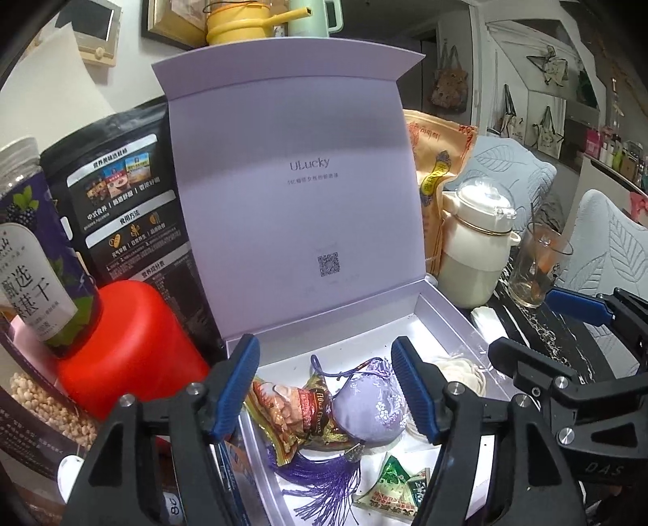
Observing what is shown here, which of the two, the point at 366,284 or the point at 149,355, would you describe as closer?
the point at 149,355

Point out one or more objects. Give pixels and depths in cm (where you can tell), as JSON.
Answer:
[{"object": "snack packet", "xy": [292, 412], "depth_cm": 16.4}, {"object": "green packet", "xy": [399, 486]}, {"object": "white box", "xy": [450, 319], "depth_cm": 23.6}, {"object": "purple pouch", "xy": [371, 409], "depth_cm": 17.5}]

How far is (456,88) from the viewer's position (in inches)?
53.59

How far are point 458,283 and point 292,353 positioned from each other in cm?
21.2

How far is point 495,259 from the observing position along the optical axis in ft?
0.77

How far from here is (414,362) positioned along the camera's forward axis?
0.09 metres

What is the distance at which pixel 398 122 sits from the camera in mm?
210

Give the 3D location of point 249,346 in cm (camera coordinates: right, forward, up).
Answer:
(-3.3, 10.5, -3.3)

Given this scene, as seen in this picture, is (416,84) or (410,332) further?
(416,84)

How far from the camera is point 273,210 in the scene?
0.20m

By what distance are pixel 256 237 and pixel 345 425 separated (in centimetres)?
17.0

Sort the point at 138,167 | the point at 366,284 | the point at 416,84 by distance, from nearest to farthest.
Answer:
the point at 138,167, the point at 366,284, the point at 416,84

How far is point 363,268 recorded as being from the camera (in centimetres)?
23.6

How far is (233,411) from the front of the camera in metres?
0.08

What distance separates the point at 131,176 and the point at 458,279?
1.154 feet

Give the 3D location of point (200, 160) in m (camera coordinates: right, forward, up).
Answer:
(-0.098, 0.167, 0.090)

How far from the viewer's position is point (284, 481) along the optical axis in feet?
0.51

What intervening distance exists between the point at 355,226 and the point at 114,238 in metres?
0.21
